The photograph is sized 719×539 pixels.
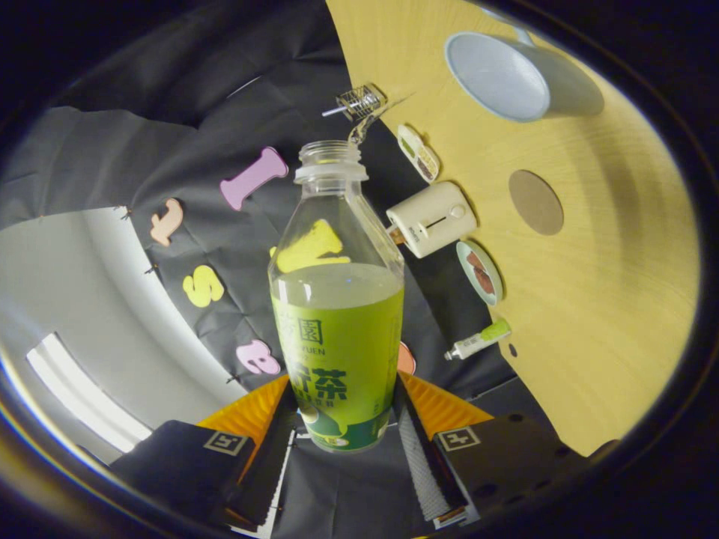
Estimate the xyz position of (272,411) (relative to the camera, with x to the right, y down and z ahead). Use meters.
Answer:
(-0.037, 0.072, 0.083)

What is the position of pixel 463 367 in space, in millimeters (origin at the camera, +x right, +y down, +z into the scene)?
(436, 458, 846)

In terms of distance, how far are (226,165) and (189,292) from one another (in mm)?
680

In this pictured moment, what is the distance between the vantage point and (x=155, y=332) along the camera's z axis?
1017 millimetres

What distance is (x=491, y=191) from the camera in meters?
0.419

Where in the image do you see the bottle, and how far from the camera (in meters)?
(338, 299), 0.084 meters

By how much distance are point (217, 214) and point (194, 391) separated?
1.239 meters

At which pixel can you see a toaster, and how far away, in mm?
[433,218], 532 mm

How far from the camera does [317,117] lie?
658 mm

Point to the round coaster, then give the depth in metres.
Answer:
(535, 202), 0.296 metres

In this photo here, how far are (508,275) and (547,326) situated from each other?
19.1 cm

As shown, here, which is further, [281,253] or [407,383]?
[407,383]

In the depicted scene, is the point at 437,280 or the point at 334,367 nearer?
the point at 334,367

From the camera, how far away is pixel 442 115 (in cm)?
37.4

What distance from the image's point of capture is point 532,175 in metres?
0.260

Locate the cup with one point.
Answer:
[511,75]

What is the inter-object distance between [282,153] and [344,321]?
83.5 cm

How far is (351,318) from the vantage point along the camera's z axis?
8.5 cm

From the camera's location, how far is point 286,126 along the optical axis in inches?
26.63

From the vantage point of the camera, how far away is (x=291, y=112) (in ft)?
2.142

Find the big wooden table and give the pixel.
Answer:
(623, 299)

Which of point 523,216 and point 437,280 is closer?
point 523,216
